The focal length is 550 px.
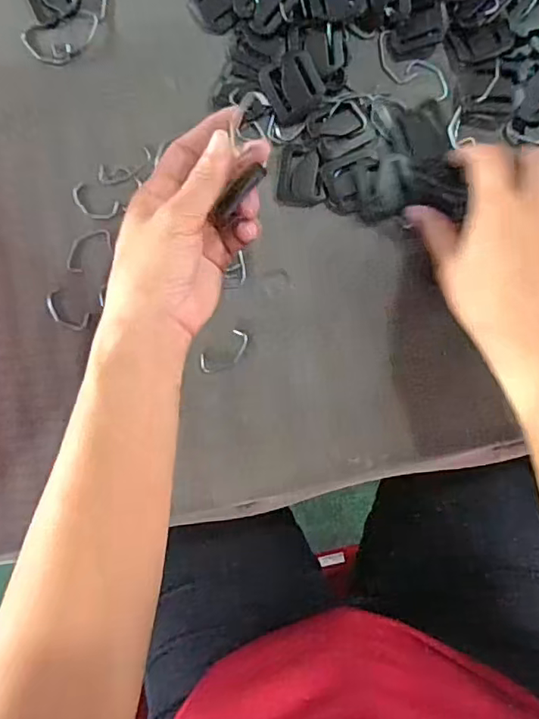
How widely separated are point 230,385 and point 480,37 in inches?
10.84

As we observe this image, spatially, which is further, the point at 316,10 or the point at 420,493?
the point at 420,493

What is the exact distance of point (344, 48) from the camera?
0.357 metres

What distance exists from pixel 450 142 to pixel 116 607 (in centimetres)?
33.4

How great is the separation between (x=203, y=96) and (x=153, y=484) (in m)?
0.258

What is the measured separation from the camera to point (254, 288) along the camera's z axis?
1.203ft

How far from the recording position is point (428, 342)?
361 mm

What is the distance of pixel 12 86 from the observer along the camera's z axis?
1.279ft

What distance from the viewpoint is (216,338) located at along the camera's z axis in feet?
1.208

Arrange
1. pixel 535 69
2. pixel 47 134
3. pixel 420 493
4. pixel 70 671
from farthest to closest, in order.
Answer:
pixel 420 493 → pixel 47 134 → pixel 535 69 → pixel 70 671

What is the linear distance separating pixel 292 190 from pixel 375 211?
56 millimetres

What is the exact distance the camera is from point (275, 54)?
1.187 feet

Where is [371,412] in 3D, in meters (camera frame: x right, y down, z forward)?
(0.067, 0.035, 0.360)

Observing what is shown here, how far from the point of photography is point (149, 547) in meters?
0.289

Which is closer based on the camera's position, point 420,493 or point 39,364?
point 39,364

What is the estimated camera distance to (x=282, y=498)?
366 mm

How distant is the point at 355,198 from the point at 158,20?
184mm

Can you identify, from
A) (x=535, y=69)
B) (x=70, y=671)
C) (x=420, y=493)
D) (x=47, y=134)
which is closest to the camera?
(x=70, y=671)

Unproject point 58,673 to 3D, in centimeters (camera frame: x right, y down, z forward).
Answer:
(-9.5, 14.3, 25.6)

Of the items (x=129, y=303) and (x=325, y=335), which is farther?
(x=325, y=335)

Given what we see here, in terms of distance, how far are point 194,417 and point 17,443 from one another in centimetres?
12.4

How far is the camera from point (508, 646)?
1.561ft

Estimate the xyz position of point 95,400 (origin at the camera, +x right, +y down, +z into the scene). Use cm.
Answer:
(-8.5, 2.0, 27.7)
